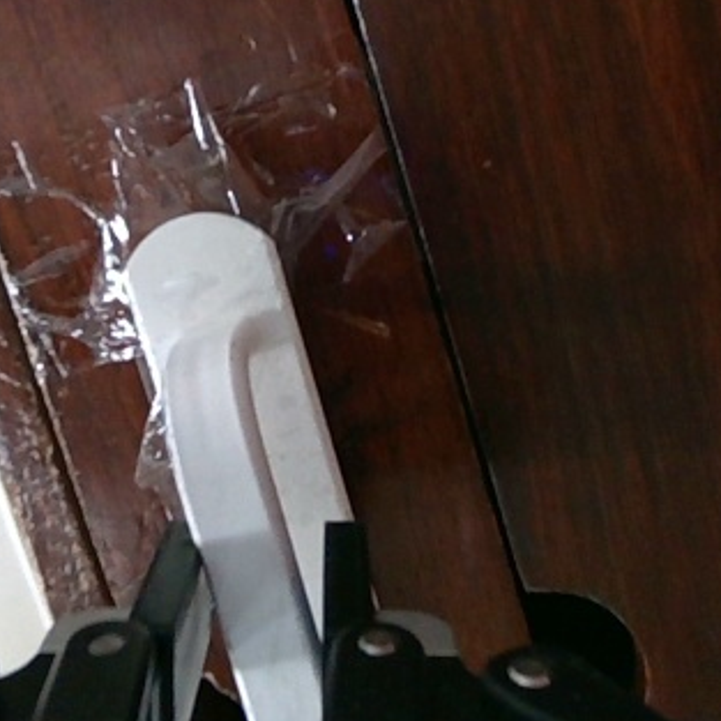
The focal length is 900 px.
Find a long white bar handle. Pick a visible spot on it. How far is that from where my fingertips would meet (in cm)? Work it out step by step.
Where the fingertips would meet: pixel (253, 525), depth ≈ 16.3 cm
Long white bar handle: pixel (259, 484), depth ≈ 15.2 cm
Ahead = object depth − fingertip depth = 15.2 − 16.3 = -1.1 cm
Right of the fingertips ≈ 0.2 cm
Down from the fingertips ≈ -1.1 cm
Total distance = √(ahead² + right² + down²) = √((-1.1)² + 0.2² + (-1.1)²) = 1.6 cm
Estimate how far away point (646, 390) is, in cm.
17.6
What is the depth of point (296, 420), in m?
0.163
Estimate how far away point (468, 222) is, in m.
0.173
